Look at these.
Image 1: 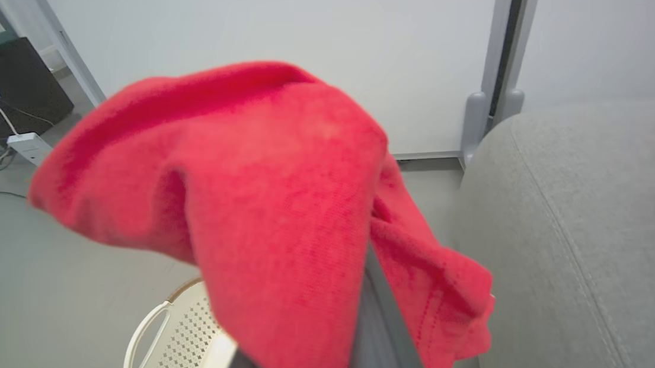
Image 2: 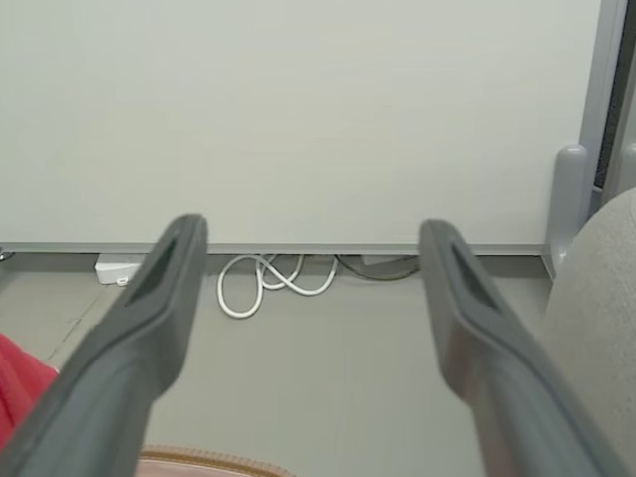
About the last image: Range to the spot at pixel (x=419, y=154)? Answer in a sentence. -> The scene depth at the spot at pixel (x=419, y=154) is 0.747 meters.
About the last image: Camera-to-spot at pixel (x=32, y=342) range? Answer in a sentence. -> From the lens, the spot at pixel (x=32, y=342) is about 0.841 meters away.
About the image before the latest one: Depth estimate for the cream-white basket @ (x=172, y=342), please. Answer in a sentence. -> The cream-white basket @ (x=172, y=342) sits 0.465 meters from the camera.
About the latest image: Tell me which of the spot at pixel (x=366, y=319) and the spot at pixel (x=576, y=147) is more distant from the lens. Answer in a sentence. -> Given the spot at pixel (x=366, y=319) and the spot at pixel (x=576, y=147), the farther one from the lens is the spot at pixel (x=366, y=319).
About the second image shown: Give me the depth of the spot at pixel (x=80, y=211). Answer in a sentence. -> The distance between the lens and the spot at pixel (x=80, y=211) is 0.886 meters.
